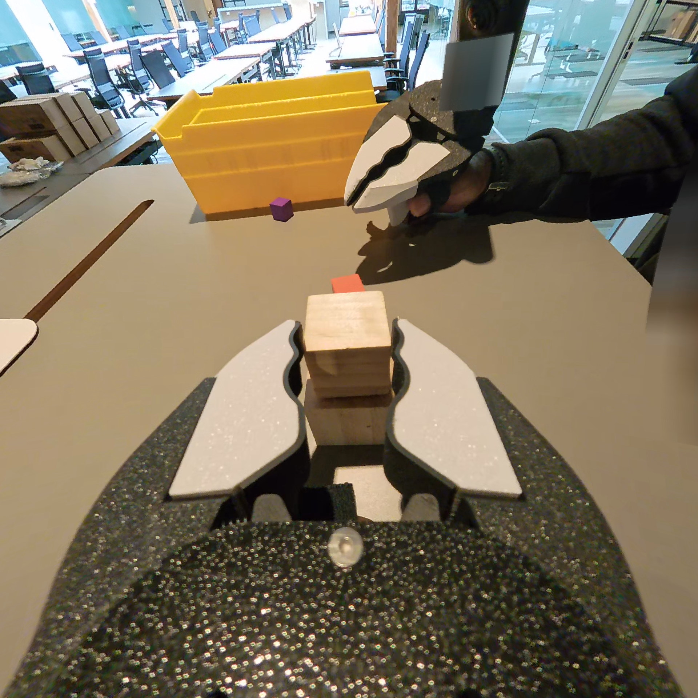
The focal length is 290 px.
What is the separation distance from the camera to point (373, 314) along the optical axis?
138mm

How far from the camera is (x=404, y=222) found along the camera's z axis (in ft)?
1.188

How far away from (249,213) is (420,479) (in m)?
0.427

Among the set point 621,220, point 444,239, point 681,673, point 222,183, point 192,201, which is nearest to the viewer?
point 681,673

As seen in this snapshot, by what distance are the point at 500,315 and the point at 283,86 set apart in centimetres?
49.3

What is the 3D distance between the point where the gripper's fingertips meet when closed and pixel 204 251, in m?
0.289

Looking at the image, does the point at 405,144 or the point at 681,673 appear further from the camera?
the point at 405,144

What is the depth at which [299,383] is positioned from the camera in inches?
4.26

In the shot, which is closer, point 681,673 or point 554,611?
point 554,611

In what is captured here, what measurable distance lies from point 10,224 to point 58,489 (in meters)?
1.837

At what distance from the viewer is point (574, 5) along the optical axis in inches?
104.36

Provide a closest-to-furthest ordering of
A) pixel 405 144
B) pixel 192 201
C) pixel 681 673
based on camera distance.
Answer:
pixel 681 673
pixel 405 144
pixel 192 201

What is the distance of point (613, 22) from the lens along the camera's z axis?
228.0cm

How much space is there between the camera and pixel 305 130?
13.46 inches

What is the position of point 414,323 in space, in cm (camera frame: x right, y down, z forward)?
(5.7, -2.2, 25.6)

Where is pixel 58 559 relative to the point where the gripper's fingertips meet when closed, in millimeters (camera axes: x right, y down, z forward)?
(-159, 125, 16)

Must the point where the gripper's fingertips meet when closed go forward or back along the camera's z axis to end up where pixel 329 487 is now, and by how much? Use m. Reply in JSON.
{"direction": "forward", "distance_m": 0.032}

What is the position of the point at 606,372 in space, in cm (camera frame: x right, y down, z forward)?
(18.7, 1.7, 21.2)

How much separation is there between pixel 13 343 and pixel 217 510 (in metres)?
0.346

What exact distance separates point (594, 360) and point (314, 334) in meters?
0.219

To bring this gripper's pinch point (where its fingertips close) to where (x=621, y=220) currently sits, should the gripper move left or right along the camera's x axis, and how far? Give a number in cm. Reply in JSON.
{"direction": "right", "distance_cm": 166.1}

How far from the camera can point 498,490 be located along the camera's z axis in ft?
0.207

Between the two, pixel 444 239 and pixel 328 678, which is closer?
pixel 328 678

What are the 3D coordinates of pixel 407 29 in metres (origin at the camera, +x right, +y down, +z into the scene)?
(0.688, -3.759, 3.451)

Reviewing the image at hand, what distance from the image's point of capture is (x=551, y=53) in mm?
2981

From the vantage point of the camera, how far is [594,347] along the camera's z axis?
228 millimetres

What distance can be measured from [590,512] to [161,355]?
11.18 inches
